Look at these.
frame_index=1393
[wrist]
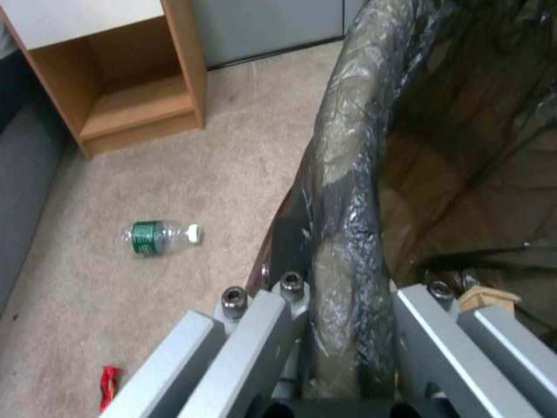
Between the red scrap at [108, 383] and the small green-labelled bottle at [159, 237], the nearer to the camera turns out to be the red scrap.
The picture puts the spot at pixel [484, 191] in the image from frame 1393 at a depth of 24.1 cm.
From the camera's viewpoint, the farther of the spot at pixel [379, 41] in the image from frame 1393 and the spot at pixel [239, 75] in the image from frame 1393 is the spot at pixel [239, 75] in the image from frame 1393.
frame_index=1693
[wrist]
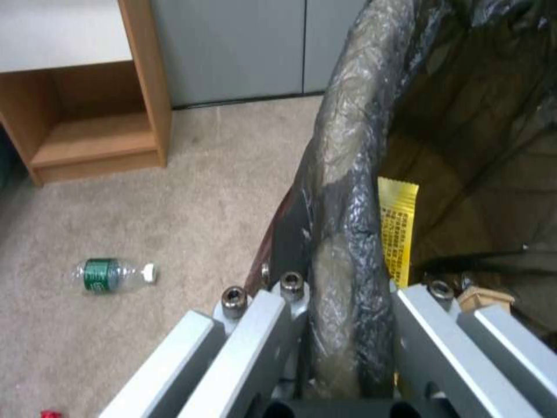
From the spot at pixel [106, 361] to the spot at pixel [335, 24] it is 107.3 cm.
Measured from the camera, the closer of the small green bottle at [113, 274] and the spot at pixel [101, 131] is the small green bottle at [113, 274].
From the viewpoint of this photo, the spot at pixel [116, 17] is 69.4 cm away.
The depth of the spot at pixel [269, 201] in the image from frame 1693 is 82.5 cm.
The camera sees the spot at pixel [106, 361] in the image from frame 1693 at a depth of 55.6 cm.
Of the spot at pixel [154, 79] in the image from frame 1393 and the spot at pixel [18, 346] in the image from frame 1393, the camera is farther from the spot at pixel [154, 79] in the image from frame 1393.
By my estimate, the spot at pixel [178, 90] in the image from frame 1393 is 93.5 cm from the camera.
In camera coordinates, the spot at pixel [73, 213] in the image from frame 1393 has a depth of 77.9 cm.
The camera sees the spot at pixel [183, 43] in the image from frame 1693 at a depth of 103.3 cm.
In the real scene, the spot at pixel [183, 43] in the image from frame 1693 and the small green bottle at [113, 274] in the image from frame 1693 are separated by 69.5 cm, point to point.
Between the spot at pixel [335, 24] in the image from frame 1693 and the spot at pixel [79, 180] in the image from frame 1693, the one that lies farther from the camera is the spot at pixel [335, 24] in the image from frame 1693.
